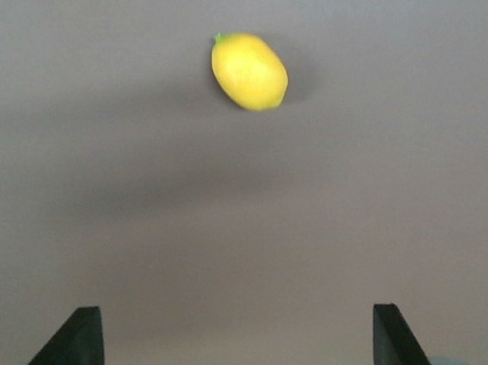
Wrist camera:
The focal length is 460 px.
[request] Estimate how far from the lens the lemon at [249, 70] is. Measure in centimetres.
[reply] 45.6 centimetres
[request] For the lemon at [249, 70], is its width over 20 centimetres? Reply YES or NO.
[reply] NO
